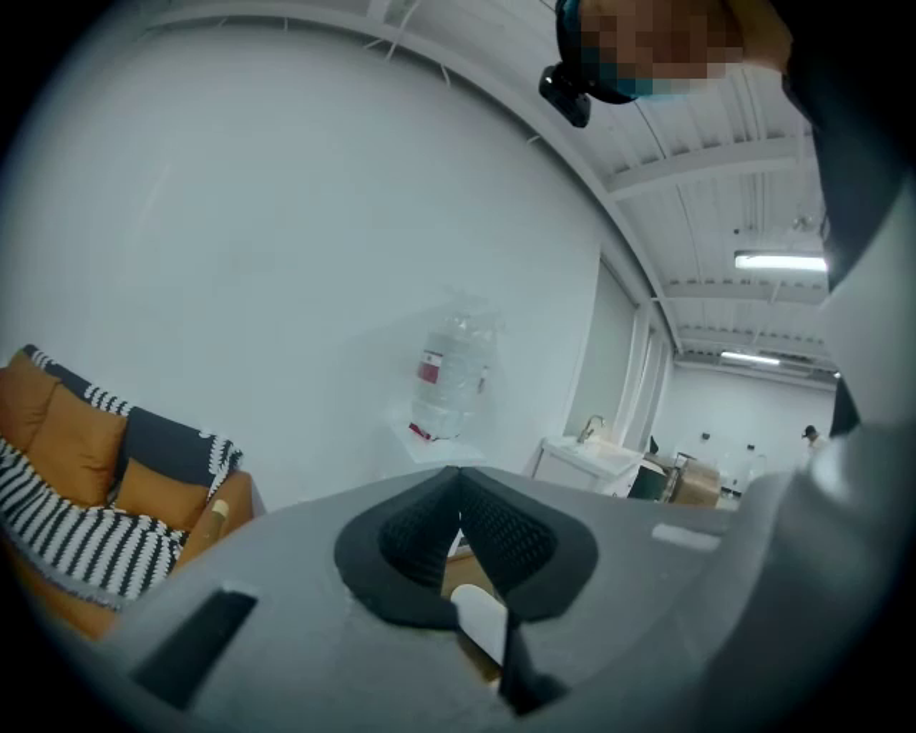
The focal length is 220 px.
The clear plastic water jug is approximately 9.3 inches in width.
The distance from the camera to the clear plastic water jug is 27.2 inches.
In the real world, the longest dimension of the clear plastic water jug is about 17.8 inches.
